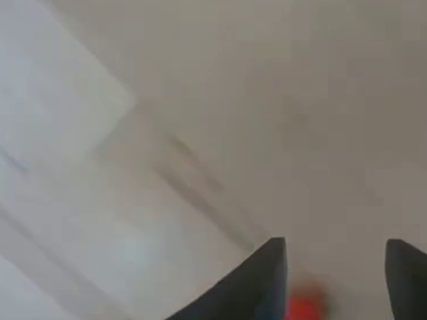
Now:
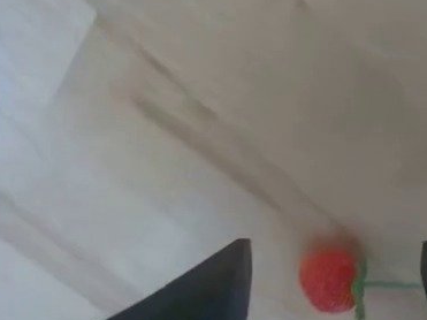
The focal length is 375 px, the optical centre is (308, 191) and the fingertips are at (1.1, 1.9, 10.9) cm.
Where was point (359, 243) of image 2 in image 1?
[328, 296]
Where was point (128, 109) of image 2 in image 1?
[151, 175]
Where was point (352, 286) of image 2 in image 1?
out of view
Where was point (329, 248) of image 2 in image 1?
[301, 297]
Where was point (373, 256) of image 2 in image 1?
[339, 307]
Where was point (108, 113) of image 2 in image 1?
[133, 175]
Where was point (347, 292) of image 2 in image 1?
out of view
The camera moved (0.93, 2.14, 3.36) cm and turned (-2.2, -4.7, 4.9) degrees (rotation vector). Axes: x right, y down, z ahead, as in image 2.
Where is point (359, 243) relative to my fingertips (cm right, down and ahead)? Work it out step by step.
Same point in image 1: (328, 296)
Lens distortion: small
Without the rotation = (328, 296) rotated by (2.2, 4.7, -4.9) degrees = (367, 278)
Parallax in y = 278 − 243 = 35 px
Pixels from centre = 278 − 191 = 87 px
Depth = (focal length × move down − pixels from centre × move ahead) / parallax = (375 × 2.14 − 87 × 3.36) / 35 = (802.5 − 292.32) / 35 = 510.18 / 35 = 14.6 cm
Right of the camera = (x − centre x) × depth / focal length = (359 − 308) × 14.6 / 375 = 2.0 cm
Down from the camera = (y − centre y) × depth / focal length = (243 − 191) × 14.6 / 375 = 2.0 cm
From the fingertips = (right, down, depth) − fingertips = (2.0, 2.0, 14.6) − (1.1, 1.9, 10.9) = (0.9, 0.1, 3.7) cm
Between the fingers? no
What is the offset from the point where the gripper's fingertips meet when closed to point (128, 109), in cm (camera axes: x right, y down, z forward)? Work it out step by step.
Same point in image 1: (151, 175)
Lens distortion: small
Without the rotation = (151, 175) rotated by (2.2, 4.7, -4.9) degrees = (184, 173)
Parallax in y = 173 − 109 = 64 px
Pixels from centre = 173 − 191 = -18 px
Depth = (focal length × move down − pixels from centre × move ahead) / parallax = (375 × 2.14 − (-18) × 3.36) / 64 = (802.5 − (-60.48)) / 64 = 862.98 / 64 = 13.5 cm
Right of the camera = (x − centre x) × depth / focal length = (128 − 308) × 13.5 / 375 = -6.5 cm
Down from the camera = (y − centre y) × depth / focal length = (109 − 191) × 13.5 / 375 = -3.0 cm
From the fingertips = (right, down, depth) − fingertips = (-6.5, -3.0, 13.5) − (1.1, 1.9, 10.9) = (-7.6, -4.9, 2.6) cm
Between the fingers? no
